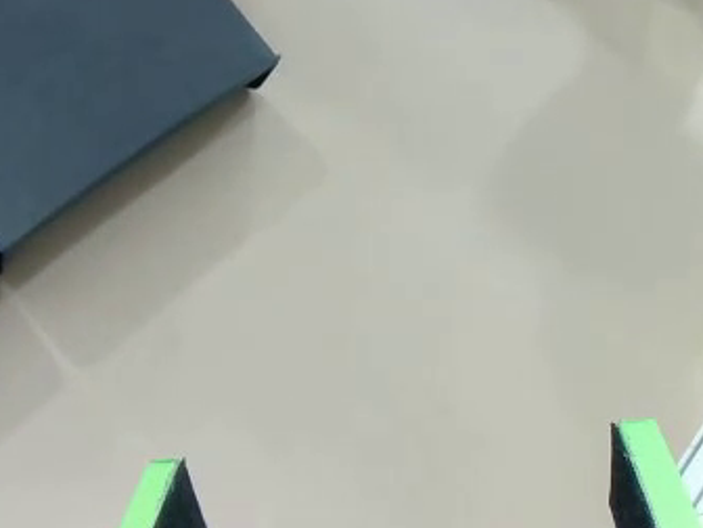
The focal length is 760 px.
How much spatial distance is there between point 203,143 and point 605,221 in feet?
0.999

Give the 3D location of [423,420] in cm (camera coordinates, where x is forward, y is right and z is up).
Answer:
(47.0, 4.5, -9.8)

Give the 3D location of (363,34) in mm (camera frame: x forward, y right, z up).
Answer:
(580, 8, 180)

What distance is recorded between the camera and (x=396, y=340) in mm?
488

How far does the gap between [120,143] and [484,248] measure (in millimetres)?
256

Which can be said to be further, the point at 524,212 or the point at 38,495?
the point at 524,212

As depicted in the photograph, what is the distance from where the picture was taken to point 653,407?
50.6cm

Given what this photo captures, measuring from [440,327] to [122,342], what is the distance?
0.205m

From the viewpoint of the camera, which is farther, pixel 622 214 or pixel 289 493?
pixel 622 214

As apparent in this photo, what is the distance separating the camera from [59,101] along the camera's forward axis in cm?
42.1

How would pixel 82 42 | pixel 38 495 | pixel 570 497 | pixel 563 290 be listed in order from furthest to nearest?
pixel 563 290
pixel 570 497
pixel 82 42
pixel 38 495

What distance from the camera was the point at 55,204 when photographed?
16.12 inches

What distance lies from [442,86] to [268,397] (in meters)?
0.277

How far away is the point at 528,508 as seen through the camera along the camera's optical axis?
461 mm

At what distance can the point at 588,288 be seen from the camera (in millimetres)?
534

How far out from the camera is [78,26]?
0.434 m

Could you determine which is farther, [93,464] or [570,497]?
[570,497]

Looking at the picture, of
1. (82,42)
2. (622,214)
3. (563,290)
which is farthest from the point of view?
(622,214)

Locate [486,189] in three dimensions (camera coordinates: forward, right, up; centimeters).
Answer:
(54.8, 9.9, 5.4)

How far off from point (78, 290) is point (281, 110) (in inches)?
7.60

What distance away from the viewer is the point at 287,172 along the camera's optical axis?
519 mm

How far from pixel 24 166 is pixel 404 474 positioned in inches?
11.45

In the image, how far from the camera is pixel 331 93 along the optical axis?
1.811 ft
